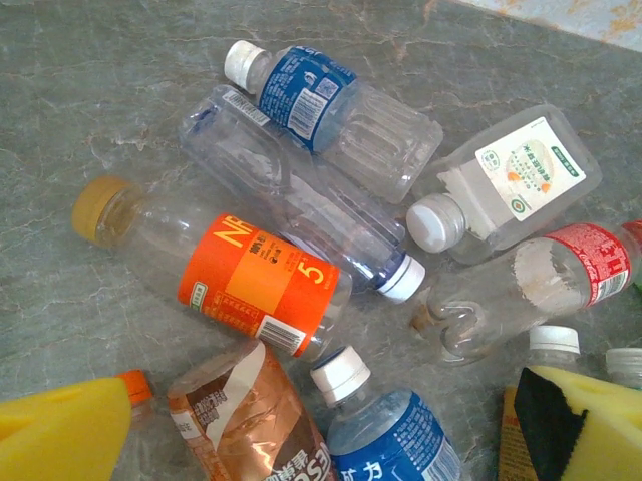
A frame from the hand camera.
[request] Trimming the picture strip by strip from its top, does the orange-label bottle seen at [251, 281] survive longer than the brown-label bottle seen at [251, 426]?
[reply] no
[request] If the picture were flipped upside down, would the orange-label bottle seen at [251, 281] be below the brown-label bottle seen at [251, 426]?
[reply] yes
